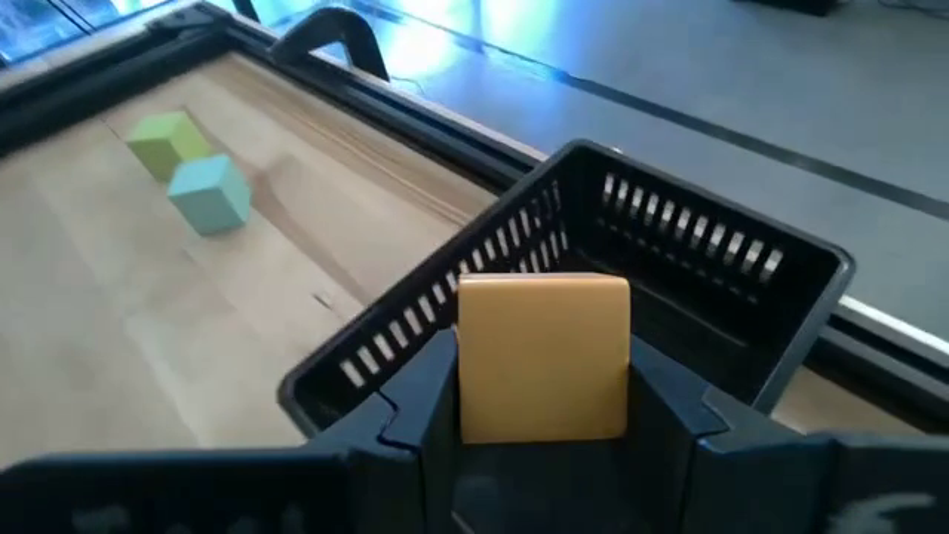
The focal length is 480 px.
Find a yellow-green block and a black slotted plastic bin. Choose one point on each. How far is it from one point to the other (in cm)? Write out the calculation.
Yellow-green block: pixel (166, 141), depth ~ 30.5 cm
Black slotted plastic bin: pixel (739, 281), depth ~ 18.8 cm
Offset in the image plane ~ 31.7 cm
Depth offset = 30.5 - 18.8 = 11.7 cm
Total distance = sqrt(offset in the image plane**2 + depth offset**2) = sqrt(31.7**2 + 11.7**2) = 33.8 cm
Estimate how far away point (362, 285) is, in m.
0.243
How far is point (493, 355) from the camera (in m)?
0.085
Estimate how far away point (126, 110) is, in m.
0.393
